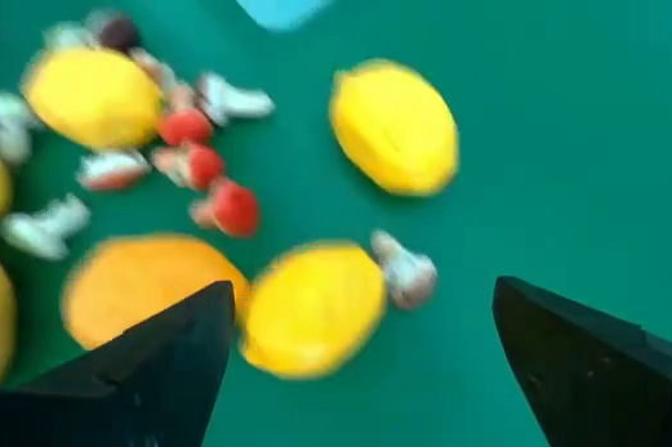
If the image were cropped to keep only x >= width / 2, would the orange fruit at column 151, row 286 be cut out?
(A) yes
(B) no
A
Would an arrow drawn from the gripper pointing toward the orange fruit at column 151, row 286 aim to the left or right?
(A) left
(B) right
A
